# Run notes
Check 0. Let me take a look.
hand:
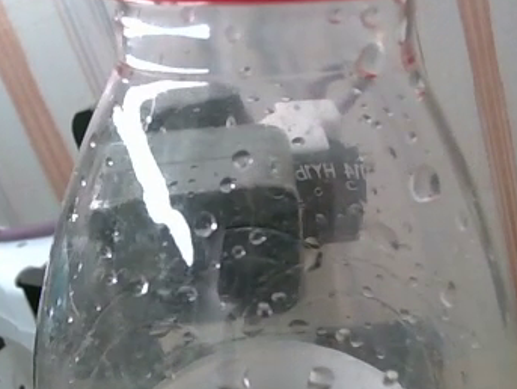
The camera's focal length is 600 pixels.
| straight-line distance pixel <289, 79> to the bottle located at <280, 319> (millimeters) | 27 |
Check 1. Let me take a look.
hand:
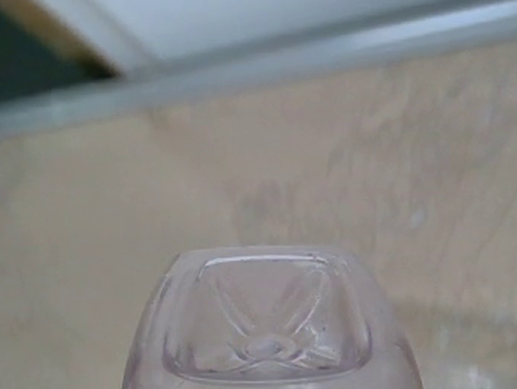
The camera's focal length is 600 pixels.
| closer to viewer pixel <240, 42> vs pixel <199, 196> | pixel <199, 196> |
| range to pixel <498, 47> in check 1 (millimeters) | 495 |
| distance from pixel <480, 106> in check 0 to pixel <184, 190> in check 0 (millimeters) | 732 |
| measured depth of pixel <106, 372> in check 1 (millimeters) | 564 |
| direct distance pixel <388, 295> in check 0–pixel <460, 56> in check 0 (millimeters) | 707 |
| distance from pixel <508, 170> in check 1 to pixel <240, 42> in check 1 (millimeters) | 396 |
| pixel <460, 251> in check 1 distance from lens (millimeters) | 441 |
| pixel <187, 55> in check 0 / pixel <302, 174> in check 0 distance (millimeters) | 19 |
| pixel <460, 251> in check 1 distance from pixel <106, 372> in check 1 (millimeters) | 347 |
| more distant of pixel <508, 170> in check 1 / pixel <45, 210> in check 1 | pixel <45, 210> in check 1 |
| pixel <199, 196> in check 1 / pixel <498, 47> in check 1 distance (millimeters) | 305 |
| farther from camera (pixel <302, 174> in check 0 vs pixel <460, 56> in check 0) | pixel <460, 56> in check 0 |
